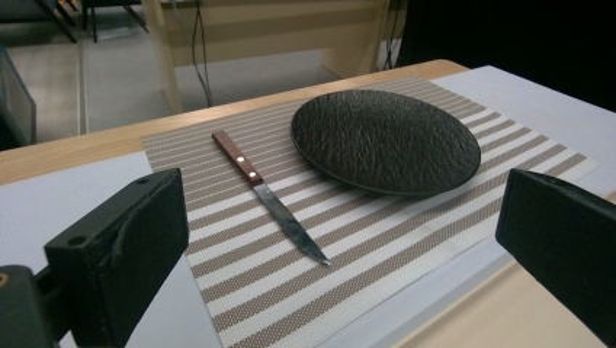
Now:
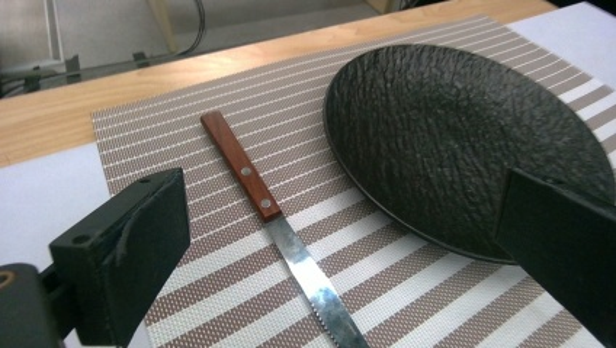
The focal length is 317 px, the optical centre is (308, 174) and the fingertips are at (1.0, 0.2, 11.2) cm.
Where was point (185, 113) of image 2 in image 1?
[201, 135]
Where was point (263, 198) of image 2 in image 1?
[251, 171]
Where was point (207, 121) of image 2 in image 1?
[216, 135]
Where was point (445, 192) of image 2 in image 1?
[370, 167]
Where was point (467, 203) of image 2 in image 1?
[383, 173]
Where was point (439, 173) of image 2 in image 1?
[367, 158]
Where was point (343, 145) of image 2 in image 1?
[302, 143]
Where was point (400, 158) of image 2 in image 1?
[341, 151]
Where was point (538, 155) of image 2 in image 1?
[435, 146]
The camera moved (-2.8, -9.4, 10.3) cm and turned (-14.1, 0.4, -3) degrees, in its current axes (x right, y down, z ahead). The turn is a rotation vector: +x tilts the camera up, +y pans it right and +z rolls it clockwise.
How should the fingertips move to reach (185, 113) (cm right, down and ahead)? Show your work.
Same point in image 1: (201, 135)
Lens distortion: small
With the camera's turn undone = (201, 135) rotated by (14.1, -0.4, 3) degrees = (196, 45)
Parallax in y = 45 - 113 = -68 px
Pixels from centre = 45 - 174 = -129 px
Depth = (focal length × move down - pixels from centre × move ahead) / parallax = (317 × (-9.4) - (-129) × 10.3) / (-68) = (-2979.8 - (-1328.7)) / (-68) = -1651.1 / (-68) = 24.3 cm
Right of the camera = (x - centre x) × depth / focal length = (185 - 308) × 24.3 / 317 = -9.4 cm
Down from the camera = (y - centre y) × depth / focal length = (113 - 174) × 24.3 / 317 = -4.7 cm
Offset = (right, down, depth) - fingertips = (-9.4, -4.7, 24.3) - (1.0, 0.2, 11.2) = (-10.4, -4.9, 13.1) cm
If I closed now, would that point be between the fingertips? no
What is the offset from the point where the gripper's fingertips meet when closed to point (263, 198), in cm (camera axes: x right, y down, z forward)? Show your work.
Same point in image 1: (251, 171)
Lens distortion: small
With the camera's turn undone = (251, 171) rotated by (14.1, -0.4, 3) degrees = (249, 88)
Parallax in y = 88 - 198 = -110 px
Pixels from centre = 88 - 174 = -86 px
Depth = (focal length × move down - pixels from centre × move ahead) / parallax = (317 × (-9.4) - (-86) × 10.3) / (-110) = (-2979.8 - (-885.8)) / (-110) = -2094 / (-110) = 19.0 cm
Right of the camera = (x - centre x) × depth / focal length = (263 - 308) × 19.0 / 317 = -2.7 cm
Down from the camera = (y - centre y) × depth / focal length = (198 - 174) × 19.0 / 317 = 1.4 cm
Offset = (right, down, depth) - fingertips = (-2.7, 1.4, 19.0) - (1.0, 0.2, 11.2) = (-3.7, 1.2, 7.8) cm
If I closed now, would that point be between the fingertips? no
